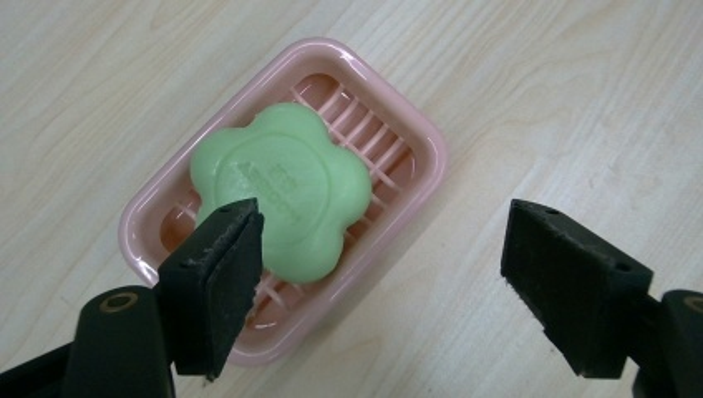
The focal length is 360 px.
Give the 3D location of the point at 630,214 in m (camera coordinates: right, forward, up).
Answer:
(0.136, 0.175, -0.008)

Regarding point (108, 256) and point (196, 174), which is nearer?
point (196, 174)

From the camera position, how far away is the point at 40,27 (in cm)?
17.9

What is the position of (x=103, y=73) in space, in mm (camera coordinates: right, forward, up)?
(-123, 177, 62)

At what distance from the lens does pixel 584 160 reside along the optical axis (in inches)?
6.98

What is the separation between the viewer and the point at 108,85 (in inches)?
6.96

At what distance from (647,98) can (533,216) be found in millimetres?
153

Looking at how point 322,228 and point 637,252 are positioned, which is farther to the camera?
point 637,252

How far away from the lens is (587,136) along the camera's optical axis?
0.178 metres

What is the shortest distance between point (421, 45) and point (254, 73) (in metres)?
0.085

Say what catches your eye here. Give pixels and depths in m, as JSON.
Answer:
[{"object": "soap", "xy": [282, 199], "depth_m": 0.119}]

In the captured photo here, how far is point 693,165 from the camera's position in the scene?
0.178 metres

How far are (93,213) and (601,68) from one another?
0.261 metres

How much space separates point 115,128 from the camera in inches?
6.87

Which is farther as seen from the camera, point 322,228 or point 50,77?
point 50,77

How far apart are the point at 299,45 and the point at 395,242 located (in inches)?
3.81

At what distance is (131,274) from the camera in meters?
0.167

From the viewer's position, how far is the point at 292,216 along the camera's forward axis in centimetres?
11.9
